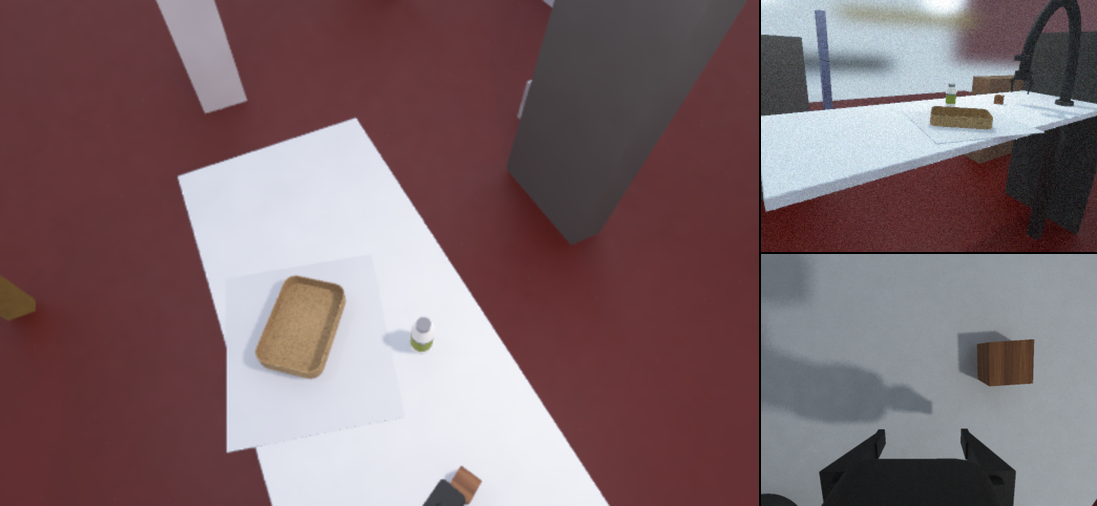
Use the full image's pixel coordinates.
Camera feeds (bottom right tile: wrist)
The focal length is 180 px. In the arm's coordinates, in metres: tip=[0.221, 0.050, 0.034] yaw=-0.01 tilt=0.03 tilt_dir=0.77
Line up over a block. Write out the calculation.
Block: pixel (1006, 362)
Going straight down, the gripper lands at: (924, 415)
Error right in the image ~ 0.081 m
Error up in the image ~ 0.069 m
Image right, in the arm's axes = (cos(yaw), sin(yaw)) = (cos(-0.01), sin(-0.01)) = (1.000, -0.010)
Image up, in the arm's axes = (-sin(yaw), cos(yaw)) = (0.010, 1.000)
Move = error right * image right + error up * image up = 0.081 * (1.000, -0.010) + 0.069 * (0.010, 1.000) = (0.082, 0.068) m
Target = tip + move = (0.221, 0.050) + (0.082, 0.068) = (0.303, 0.118) m
Distance to move = sqrt(0.082**2 + 0.068**2) = 0.107 m
Already lined up (within 0.02 m)? 0.107 >= 0.02, so no
